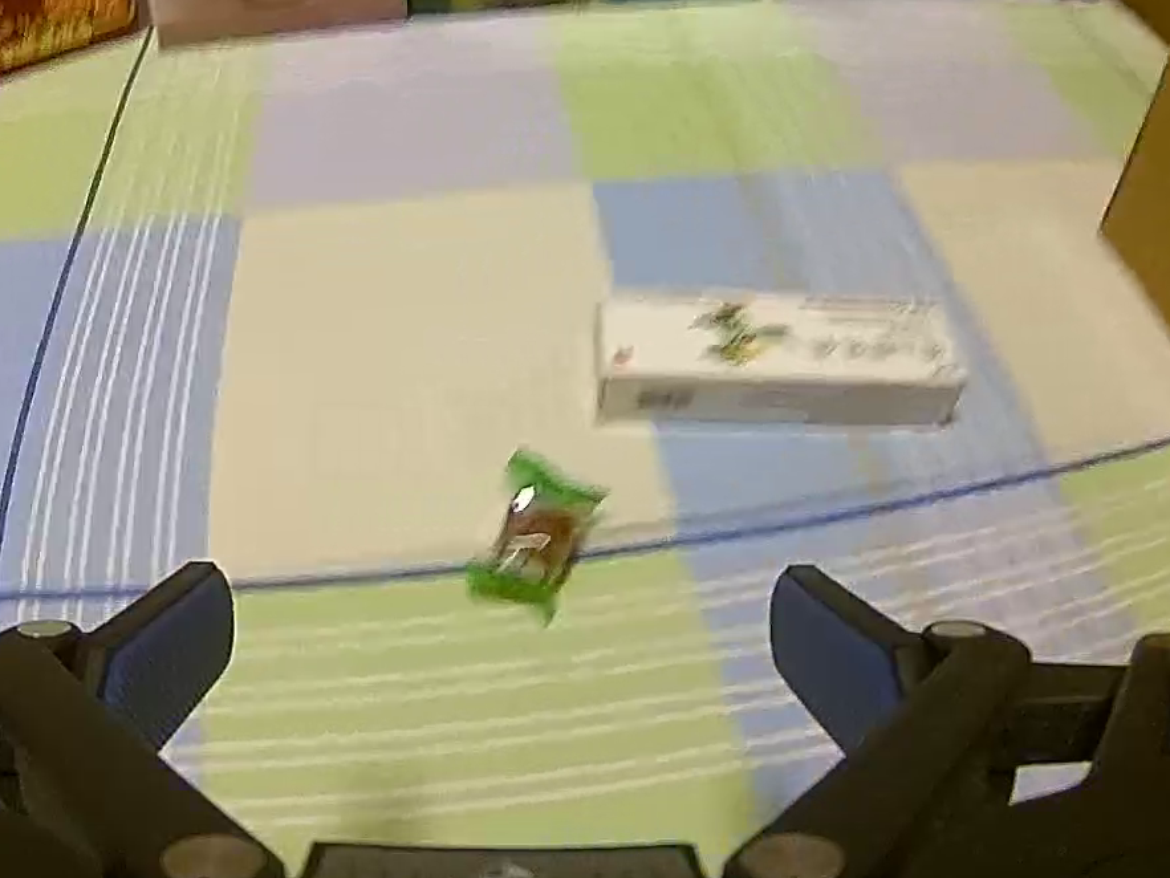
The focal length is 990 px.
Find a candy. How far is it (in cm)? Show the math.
Position in the image: (547, 511)
Opposite edges: (502, 600), (559, 474)
Size in pixels = sqrt((559 - 502)^2 + (600 - 474)^2) = 138 px
Actual size: about 4.1 cm
Distance from the camera = focal length * actual size / size in pixels = 990 * 4.1 / 138 = 29.4 cm
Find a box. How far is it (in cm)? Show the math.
Position in the image: (673, 354)
Opposite edges: (779, 422), (782, 294)
Size in pixels = sqrt((782 - 779)^2 + (422 - 294)^2) = 128 px
Actual size: about 4.4 cm
Distance from the camera = focal length * actual size / size in pixels = 990 * 4.4 / 128 = 34.0 cm
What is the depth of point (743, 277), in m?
0.382
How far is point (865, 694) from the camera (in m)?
0.102
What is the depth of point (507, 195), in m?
0.412
